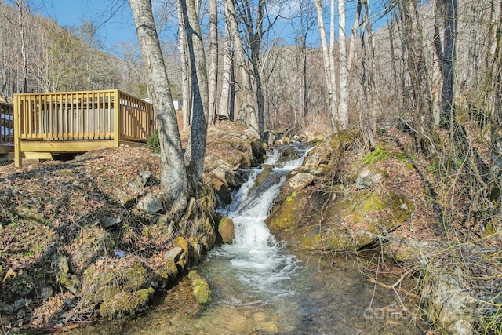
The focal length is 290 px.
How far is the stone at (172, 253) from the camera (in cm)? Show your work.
Opposite edges: (164, 259), (182, 249)
Physical size ≈ 38.5 cm
Size in the image = sqrt((182 - 164)^2 + (259 - 249)^2) = 21 px
Distance from the camera = focal length * physical size / size in the image = 290 * 38.5 / 21 = 531.7 cm
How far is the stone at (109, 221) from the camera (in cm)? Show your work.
Opposite edges: (100, 221), (121, 221)
Physical size ≈ 36.0 cm
Size in the image = 121 - 100 = 21 px
Distance from the camera = focal length * physical size / size in the image = 290 * 36.0 / 21 = 497.1 cm
